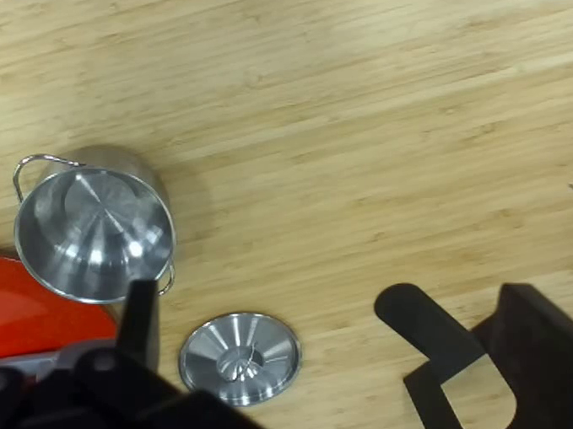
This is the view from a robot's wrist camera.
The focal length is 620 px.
What's the camera's distance to the spot at pixel (x=246, y=10)? A rough figure will do. 18 inches
Camera distance of the spot at pixel (x=373, y=379)? A rough figure will do. 26 inches
What distance is the spot at pixel (x=439, y=138) from the camera at? A rough figure will do. 21 inches
Work out how far the spot at pixel (x=373, y=379) is from the spot at pixel (x=298, y=80). A rough figure will do. 13 inches
